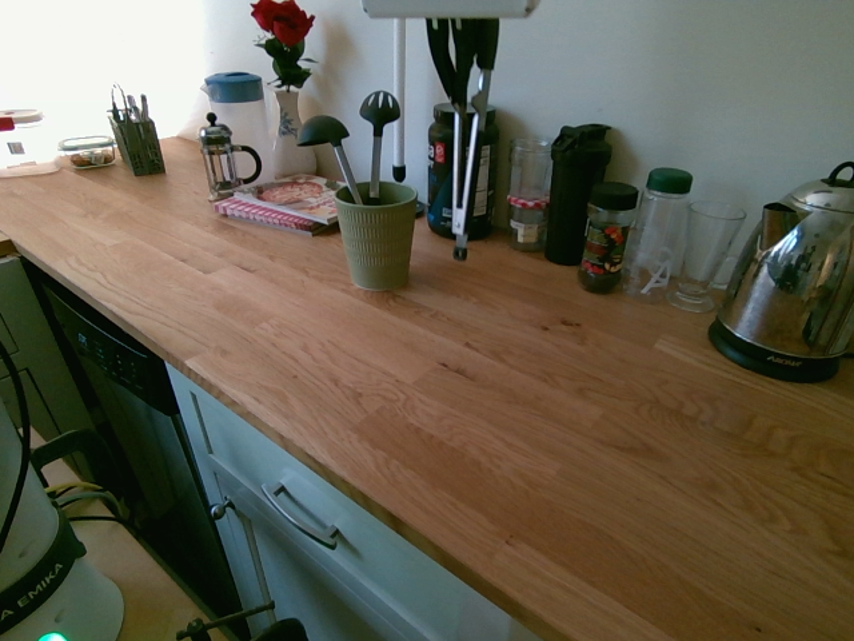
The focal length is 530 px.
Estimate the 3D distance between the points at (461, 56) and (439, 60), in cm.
2.7
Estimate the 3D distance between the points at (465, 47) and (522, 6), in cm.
8.1
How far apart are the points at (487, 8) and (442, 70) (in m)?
0.09
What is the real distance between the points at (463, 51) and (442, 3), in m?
0.05
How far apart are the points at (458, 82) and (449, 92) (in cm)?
1.9
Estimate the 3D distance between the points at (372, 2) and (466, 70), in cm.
12.8
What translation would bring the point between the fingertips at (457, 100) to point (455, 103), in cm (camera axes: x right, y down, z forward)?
-0.2, 0.7, -0.9
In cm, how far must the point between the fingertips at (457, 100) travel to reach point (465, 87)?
1.9
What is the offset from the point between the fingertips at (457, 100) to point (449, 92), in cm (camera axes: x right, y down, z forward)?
-1.1, -0.3, -1.5
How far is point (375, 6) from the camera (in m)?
0.59
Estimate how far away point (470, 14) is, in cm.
55.9
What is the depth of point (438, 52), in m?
0.61
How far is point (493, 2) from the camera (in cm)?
54.2
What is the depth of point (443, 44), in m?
0.60
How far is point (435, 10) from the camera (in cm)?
57.0
